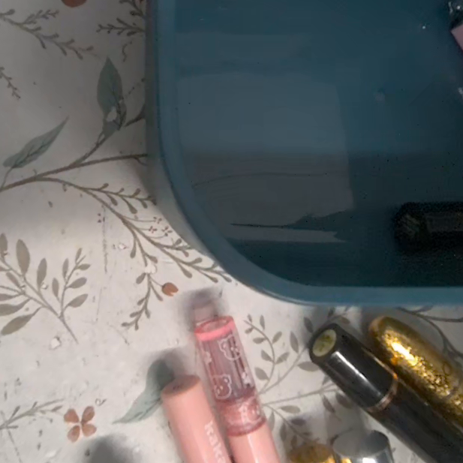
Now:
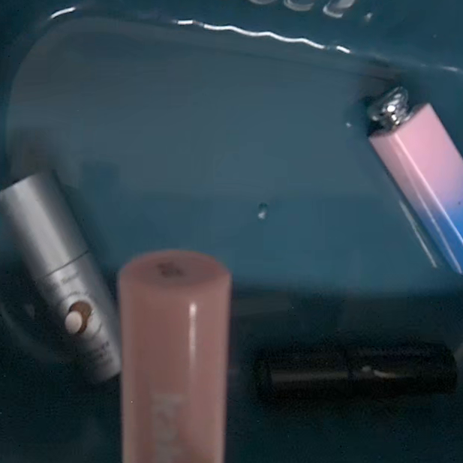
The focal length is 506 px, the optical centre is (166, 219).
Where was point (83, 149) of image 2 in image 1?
[229, 43]
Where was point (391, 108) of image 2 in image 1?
out of view
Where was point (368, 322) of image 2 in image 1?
out of view
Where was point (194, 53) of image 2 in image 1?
out of view
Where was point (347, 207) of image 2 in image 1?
[448, 89]
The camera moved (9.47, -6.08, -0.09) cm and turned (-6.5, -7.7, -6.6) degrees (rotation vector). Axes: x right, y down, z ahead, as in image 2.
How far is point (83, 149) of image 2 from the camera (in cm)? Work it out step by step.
Same point in image 1: (229, 43)
Lens distortion: small, but non-square pixels can throw off triangulation
Estimated depth ≈ 19.6 cm
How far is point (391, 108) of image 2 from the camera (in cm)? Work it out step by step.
Same point in image 1: out of view, so can't triangulate
Estimated depth ≈ 19.8 cm
